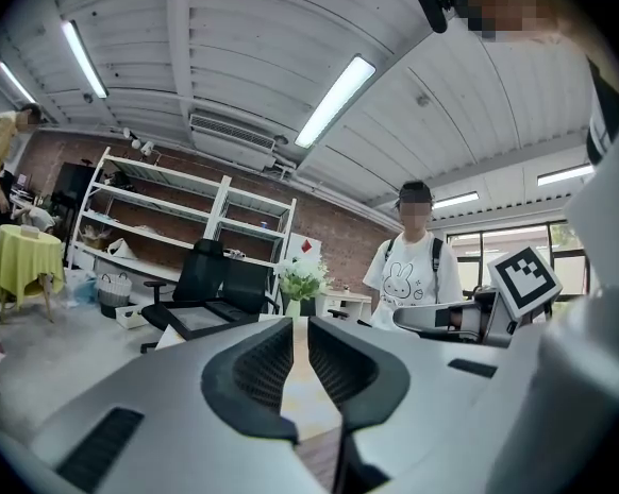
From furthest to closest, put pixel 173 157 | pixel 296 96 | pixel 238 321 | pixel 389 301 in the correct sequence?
pixel 173 157 > pixel 296 96 > pixel 389 301 > pixel 238 321

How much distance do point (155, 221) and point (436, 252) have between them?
319.8cm

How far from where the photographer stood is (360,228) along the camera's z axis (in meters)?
3.634

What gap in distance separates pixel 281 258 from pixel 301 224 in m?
1.084

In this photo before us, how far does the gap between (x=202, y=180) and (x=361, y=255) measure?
3337mm

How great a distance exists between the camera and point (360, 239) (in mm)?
3616

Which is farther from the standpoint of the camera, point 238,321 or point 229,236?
point 229,236

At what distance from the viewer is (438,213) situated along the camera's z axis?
3.342 m

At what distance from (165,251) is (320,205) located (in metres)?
2.870

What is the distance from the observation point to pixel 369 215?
344.0 centimetres

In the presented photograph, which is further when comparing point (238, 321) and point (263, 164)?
point (263, 164)

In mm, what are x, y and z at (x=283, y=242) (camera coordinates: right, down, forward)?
(-348, -56, 2116)

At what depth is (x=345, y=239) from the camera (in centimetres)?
342.4

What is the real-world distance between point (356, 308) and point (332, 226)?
1.669m

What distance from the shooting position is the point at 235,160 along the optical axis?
7.600 feet

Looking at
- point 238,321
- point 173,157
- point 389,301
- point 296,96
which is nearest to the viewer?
point 238,321

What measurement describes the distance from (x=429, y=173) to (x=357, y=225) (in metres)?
1.813

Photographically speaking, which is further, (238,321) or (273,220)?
(273,220)

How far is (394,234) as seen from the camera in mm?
4207

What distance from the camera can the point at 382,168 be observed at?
7.881 feet

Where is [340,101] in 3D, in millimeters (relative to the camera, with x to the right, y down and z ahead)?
(299, -1289, 1111)

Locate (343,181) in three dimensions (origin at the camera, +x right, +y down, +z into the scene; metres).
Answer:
(0.676, -1.308, 3.021)

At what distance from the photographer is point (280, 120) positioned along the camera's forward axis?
1.776 m
